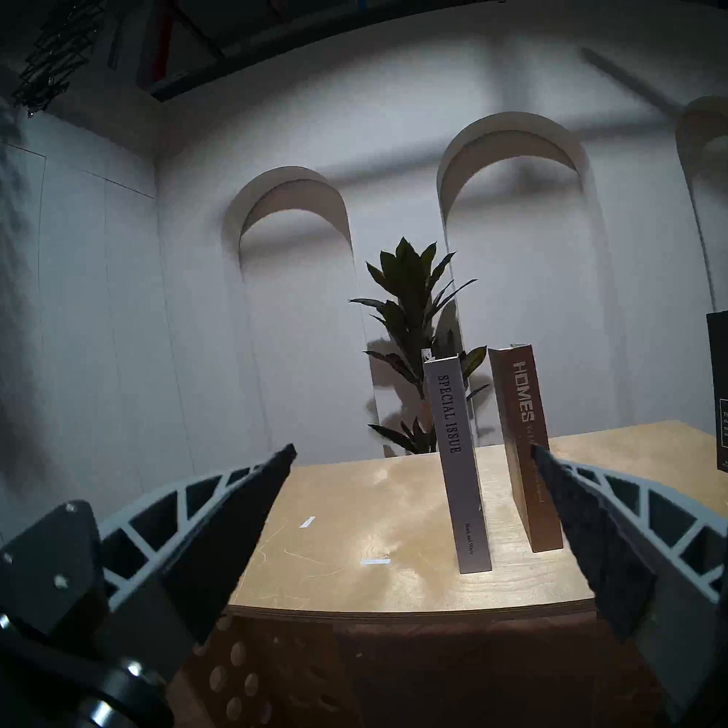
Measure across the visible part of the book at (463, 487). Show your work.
True span ≈ 27.2 cm
Endpoints: (440, 358), (478, 571)
Apparent span = sqrt((478 - 440)^2 + (571 - 358)^2) = 216 px
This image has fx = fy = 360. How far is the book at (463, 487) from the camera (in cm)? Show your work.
Distance = focal length * true span / apparent span = 360 * 27.2 / 216 = 45.3 cm
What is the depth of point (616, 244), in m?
1.672
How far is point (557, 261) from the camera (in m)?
1.897
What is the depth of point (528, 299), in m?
1.932
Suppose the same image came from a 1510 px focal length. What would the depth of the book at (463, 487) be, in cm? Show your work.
Distance = focal length * true span / apparent span = 1510 * 27.2 / 216 = 190.1 cm
